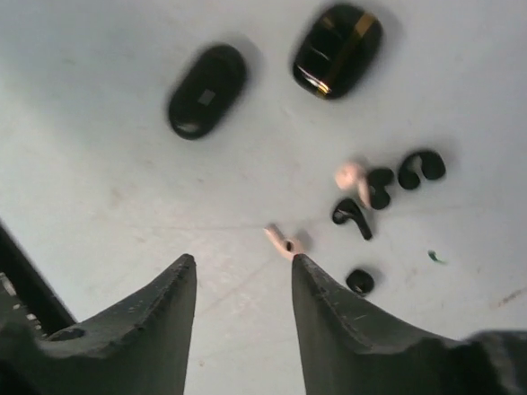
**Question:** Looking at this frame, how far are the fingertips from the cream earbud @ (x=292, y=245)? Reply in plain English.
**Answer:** 5 inches in a straight line.

